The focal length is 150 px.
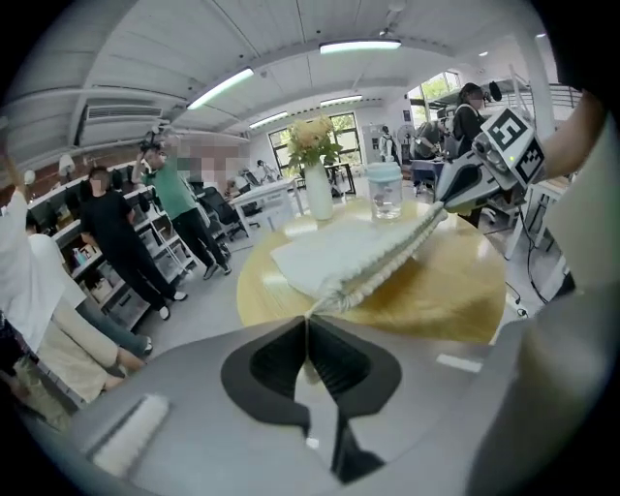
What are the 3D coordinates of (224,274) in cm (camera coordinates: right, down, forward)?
(-113.4, 41.1, 182.2)

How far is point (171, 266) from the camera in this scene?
5.874ft

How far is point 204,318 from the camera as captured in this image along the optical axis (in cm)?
121.9

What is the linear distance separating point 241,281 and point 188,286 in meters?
2.198

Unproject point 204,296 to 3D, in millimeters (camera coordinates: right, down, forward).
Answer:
(-1228, 629, 1492)

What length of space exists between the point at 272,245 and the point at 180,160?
3.160 m

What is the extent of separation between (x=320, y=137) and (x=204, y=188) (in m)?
3.202

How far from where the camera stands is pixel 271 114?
3.732 m

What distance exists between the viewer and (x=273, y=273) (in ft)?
1.004

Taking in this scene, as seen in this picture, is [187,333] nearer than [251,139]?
Yes

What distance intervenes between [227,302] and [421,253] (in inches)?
64.89

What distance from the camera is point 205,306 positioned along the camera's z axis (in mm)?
1360

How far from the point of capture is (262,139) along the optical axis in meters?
4.872

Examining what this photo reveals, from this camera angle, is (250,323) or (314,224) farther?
(314,224)

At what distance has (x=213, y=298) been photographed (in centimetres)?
144.5

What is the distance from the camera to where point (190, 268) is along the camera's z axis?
2.155 metres

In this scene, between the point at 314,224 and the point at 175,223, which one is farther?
the point at 175,223
